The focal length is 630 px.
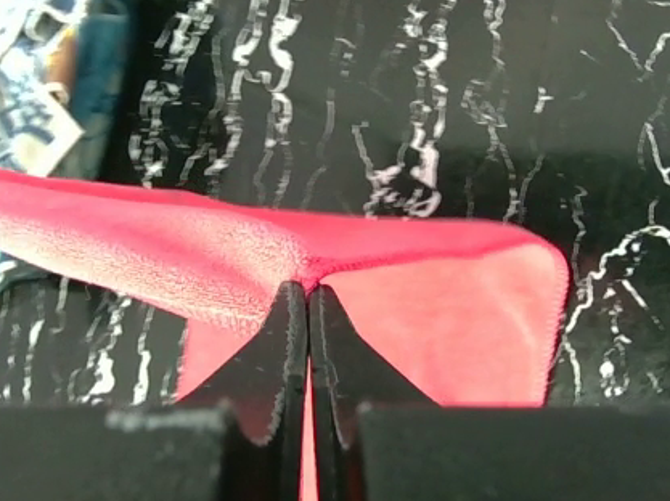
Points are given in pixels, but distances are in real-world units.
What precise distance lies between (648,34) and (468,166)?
127 millimetres

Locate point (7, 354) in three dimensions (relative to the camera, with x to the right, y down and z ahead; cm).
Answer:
(-36.1, 11.4, 68.6)

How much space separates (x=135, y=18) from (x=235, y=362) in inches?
23.13

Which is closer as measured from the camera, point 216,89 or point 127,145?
point 216,89

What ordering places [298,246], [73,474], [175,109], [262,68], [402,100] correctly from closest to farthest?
1. [73,474]
2. [298,246]
3. [402,100]
4. [262,68]
5. [175,109]

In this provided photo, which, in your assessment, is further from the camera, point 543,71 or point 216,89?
point 216,89

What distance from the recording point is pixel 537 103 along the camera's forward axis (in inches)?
15.31

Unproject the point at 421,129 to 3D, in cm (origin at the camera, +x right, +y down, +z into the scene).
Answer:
(5.9, -8.4, 43.1)

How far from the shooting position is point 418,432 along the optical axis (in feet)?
0.130

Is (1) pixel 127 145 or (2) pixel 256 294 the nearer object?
(2) pixel 256 294

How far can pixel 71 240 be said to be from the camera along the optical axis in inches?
8.52

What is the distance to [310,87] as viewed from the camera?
487 millimetres

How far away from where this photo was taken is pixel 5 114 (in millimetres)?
559

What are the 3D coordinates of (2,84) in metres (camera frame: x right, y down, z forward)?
(-0.315, -0.157, 0.576)

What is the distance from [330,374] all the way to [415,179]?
351 mm

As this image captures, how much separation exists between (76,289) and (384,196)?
1.176ft

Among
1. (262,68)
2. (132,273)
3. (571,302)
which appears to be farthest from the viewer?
(262,68)

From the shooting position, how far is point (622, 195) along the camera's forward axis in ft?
1.176

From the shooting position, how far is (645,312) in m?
0.348

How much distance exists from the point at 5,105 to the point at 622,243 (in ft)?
1.724

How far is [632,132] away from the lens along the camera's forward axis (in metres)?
0.358

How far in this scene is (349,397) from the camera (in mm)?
84

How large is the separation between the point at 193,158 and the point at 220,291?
40.2 cm
